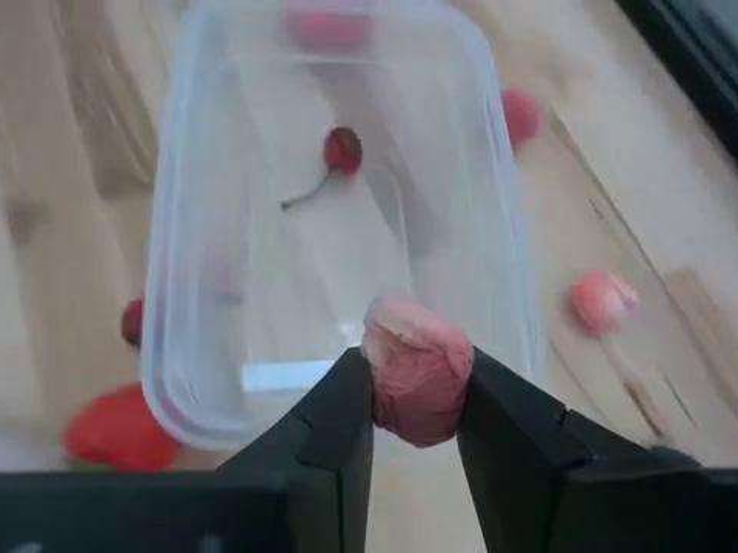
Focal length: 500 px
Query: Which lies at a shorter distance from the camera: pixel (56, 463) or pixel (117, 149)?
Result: pixel (56, 463)
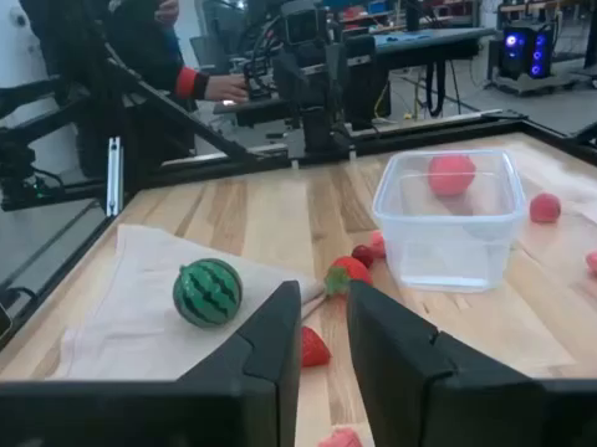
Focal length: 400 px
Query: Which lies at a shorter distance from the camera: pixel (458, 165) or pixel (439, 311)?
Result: pixel (439, 311)
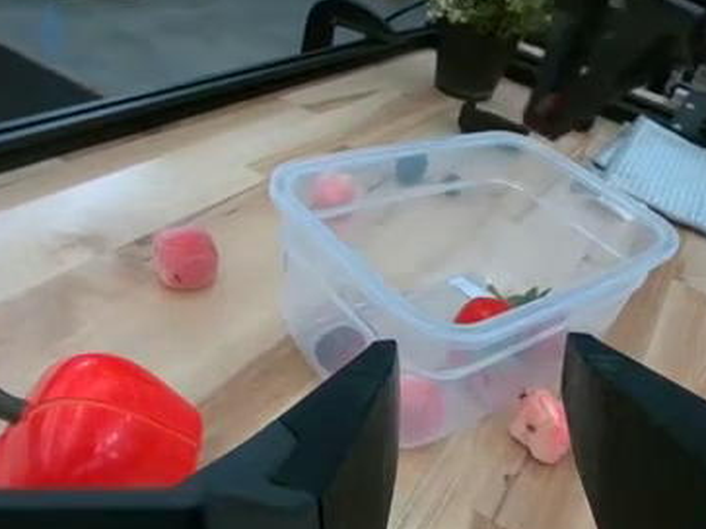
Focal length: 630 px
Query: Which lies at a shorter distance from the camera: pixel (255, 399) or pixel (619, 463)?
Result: pixel (619, 463)
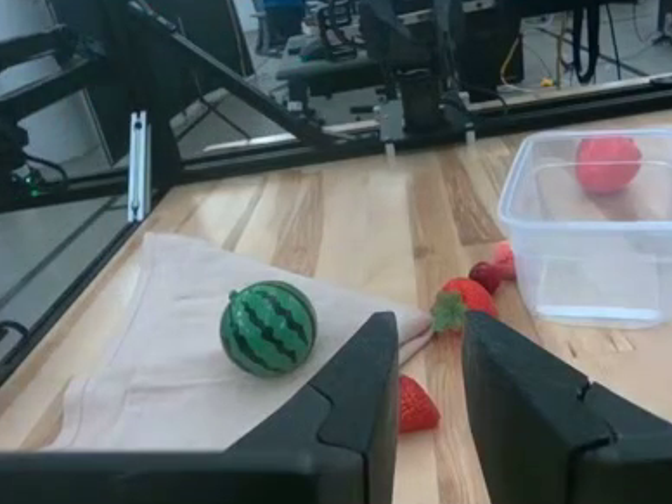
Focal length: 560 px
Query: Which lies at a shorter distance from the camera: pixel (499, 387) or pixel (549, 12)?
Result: pixel (499, 387)
